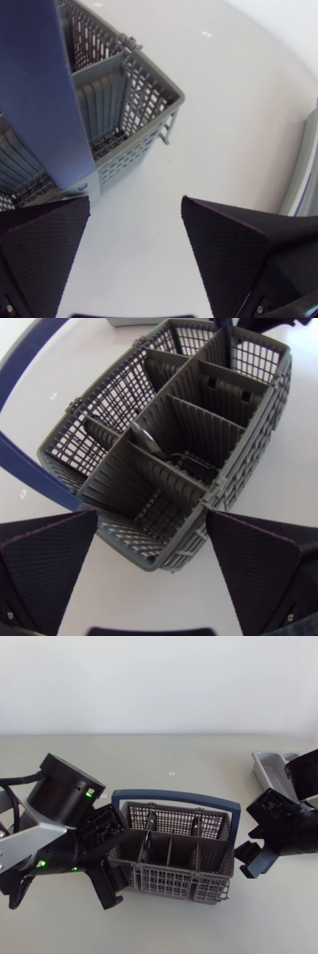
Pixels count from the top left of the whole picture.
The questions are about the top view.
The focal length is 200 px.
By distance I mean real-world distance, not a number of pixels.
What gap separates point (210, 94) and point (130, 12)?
0.237 m

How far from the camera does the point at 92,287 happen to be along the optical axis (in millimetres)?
162

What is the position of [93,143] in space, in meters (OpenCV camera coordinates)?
(-0.065, -0.015, 0.194)

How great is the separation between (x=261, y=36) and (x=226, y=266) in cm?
58.0

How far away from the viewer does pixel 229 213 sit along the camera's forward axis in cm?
7.3

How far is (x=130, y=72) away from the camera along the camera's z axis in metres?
0.133

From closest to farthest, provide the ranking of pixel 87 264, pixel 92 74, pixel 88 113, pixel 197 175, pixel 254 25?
pixel 92 74
pixel 88 113
pixel 87 264
pixel 197 175
pixel 254 25

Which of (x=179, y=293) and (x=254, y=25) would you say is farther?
(x=254, y=25)

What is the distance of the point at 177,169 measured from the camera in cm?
22.7

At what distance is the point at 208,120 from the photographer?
0.864 feet

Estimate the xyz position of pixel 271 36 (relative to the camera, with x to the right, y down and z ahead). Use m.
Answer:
(0.350, -0.355, 0.450)

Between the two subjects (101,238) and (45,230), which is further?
(101,238)

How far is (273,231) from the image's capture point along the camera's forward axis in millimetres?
50

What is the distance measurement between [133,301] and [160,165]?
15.2 centimetres

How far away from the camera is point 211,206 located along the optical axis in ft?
0.283

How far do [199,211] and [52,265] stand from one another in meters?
0.070

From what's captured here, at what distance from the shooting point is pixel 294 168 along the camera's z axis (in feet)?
0.919
